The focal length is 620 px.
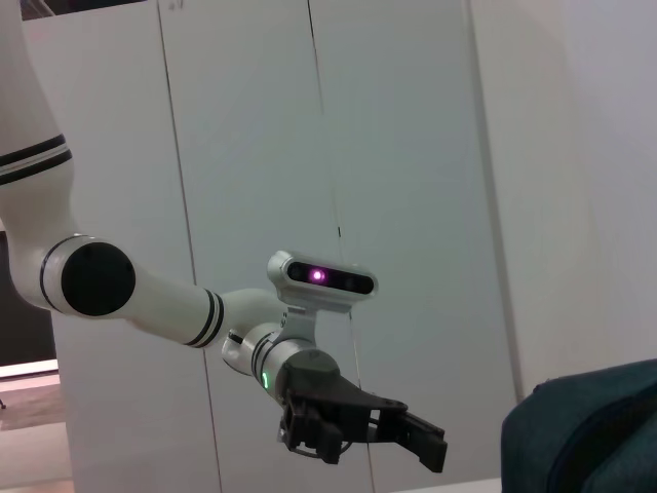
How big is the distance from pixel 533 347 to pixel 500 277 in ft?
0.620

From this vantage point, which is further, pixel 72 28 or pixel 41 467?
pixel 41 467

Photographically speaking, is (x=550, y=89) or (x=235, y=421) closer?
(x=550, y=89)

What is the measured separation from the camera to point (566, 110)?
3.521 ft

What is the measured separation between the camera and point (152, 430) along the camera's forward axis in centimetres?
151.5

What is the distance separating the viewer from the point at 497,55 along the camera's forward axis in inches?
52.65

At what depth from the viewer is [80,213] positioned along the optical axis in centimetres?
152.6

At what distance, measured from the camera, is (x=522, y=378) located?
4.861ft

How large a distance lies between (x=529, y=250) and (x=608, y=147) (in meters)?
0.402

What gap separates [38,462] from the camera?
321.6cm

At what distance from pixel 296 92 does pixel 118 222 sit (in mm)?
536

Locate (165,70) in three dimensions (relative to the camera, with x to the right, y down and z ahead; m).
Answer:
(-0.416, -0.436, 1.533)

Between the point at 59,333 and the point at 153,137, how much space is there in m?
0.529

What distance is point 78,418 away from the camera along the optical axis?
59.82 inches

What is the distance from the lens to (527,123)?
1244mm

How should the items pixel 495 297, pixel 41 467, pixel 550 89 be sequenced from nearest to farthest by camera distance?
pixel 550 89, pixel 495 297, pixel 41 467

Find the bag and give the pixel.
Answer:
(585,432)

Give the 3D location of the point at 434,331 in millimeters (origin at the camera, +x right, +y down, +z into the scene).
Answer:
(238, 199, 1495)
